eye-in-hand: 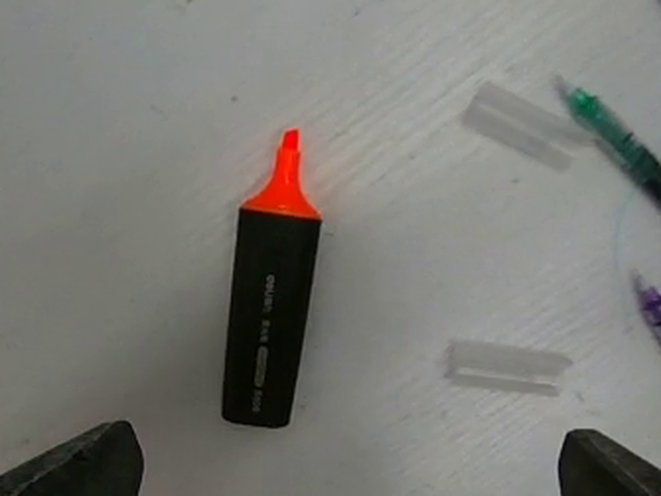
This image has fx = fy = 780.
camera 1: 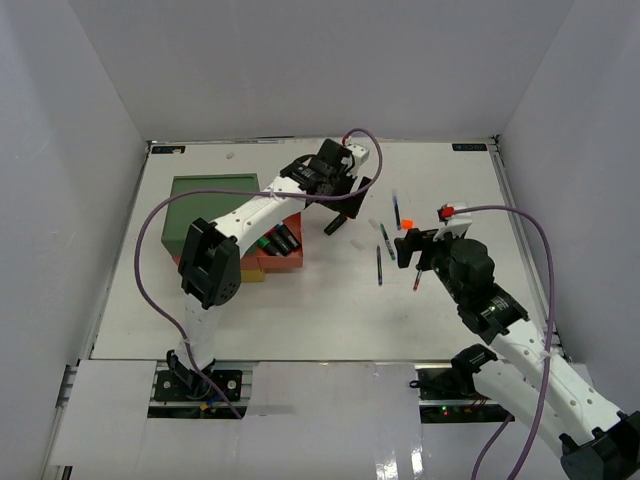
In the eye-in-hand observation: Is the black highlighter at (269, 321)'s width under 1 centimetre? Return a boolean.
False
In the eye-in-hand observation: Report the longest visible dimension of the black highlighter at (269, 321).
10.0 centimetres.
